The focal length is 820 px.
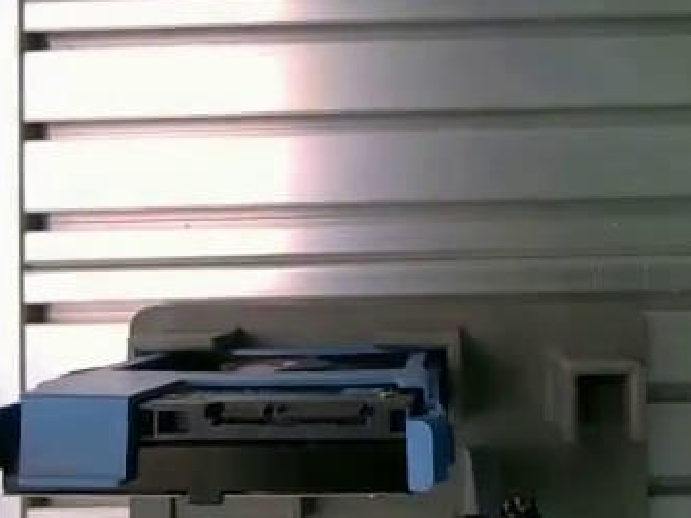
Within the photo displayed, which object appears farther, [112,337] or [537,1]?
[112,337]

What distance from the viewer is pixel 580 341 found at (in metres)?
0.337

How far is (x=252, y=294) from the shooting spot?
0.359 meters

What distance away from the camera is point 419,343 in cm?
31.6

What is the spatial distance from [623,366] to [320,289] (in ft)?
0.430

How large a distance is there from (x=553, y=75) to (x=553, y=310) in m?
0.101

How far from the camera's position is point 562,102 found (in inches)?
13.48

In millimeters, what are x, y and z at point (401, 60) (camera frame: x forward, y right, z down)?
(351, 24, -86)

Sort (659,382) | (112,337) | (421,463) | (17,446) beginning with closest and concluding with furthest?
(421,463) < (17,446) < (659,382) < (112,337)

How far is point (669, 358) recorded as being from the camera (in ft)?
1.105

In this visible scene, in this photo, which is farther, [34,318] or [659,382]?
[34,318]

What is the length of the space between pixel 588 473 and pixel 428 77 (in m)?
0.182

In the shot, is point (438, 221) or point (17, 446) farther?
point (438, 221)

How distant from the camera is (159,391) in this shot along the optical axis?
0.219 m

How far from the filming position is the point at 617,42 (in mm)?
339

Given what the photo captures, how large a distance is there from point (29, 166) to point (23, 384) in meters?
0.095

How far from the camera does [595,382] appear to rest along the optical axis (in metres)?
0.317

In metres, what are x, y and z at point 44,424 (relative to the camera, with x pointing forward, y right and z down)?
(0.204, -0.071, 0.039)

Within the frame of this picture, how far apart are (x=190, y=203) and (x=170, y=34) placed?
0.075m

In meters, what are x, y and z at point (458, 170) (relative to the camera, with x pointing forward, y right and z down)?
(0.348, 0.049, -0.038)

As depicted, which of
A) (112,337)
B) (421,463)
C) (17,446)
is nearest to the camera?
(421,463)

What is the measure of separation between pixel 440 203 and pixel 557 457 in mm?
118

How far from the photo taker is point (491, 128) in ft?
1.136
